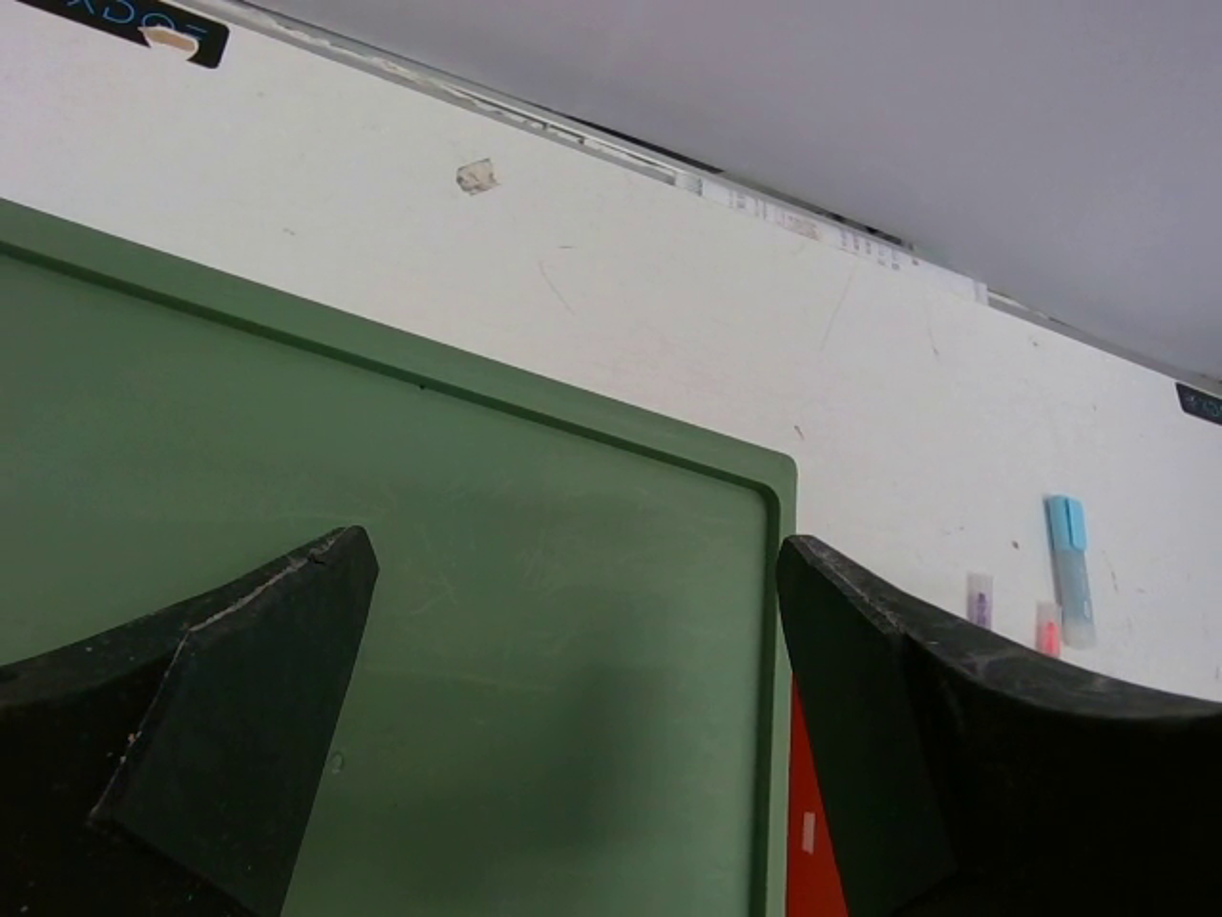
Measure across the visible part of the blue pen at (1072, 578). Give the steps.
Real size ≈ 11.8 cm
Edges: (1062, 494), (1082, 648)
Size in the image = √((1082 - 1062)² + (648 - 494)²) = 155 px
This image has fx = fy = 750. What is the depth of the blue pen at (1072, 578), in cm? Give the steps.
Distance from the camera = focal length · real size / size in the image = 750 · 11.8 / 155 = 57.1 cm
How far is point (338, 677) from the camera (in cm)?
13.6
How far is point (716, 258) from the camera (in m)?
0.53
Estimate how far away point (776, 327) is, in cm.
53.1
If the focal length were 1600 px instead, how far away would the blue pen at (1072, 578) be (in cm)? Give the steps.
Distance from the camera = focal length · real size / size in the image = 1600 · 11.8 / 155 = 121.8 cm
